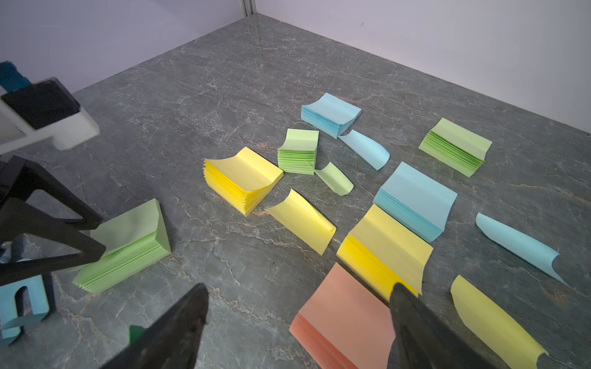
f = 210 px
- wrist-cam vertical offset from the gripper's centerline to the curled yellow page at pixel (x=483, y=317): 0.113 m down
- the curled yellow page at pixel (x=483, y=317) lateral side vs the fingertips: Right
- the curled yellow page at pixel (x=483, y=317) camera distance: 0.200 m
